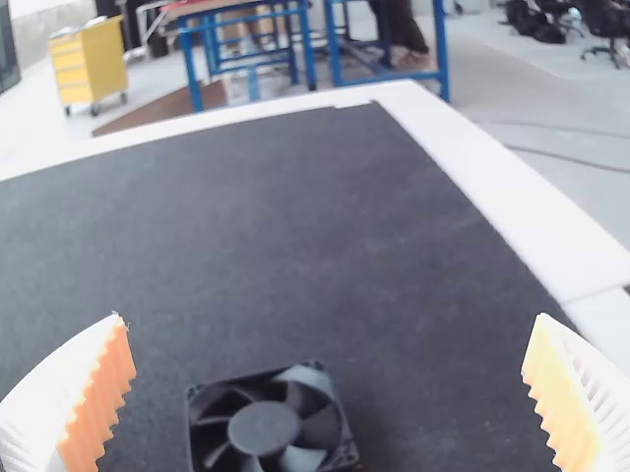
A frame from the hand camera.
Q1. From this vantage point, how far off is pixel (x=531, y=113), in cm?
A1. 322.6 centimetres

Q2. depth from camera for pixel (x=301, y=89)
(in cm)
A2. 388.3 centimetres

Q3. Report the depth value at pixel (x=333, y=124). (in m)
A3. 0.860 metres

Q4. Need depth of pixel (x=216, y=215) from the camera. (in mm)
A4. 618 millimetres

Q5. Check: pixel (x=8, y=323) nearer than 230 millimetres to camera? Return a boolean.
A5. false

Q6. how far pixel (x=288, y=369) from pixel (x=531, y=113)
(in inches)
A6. 131.6 inches

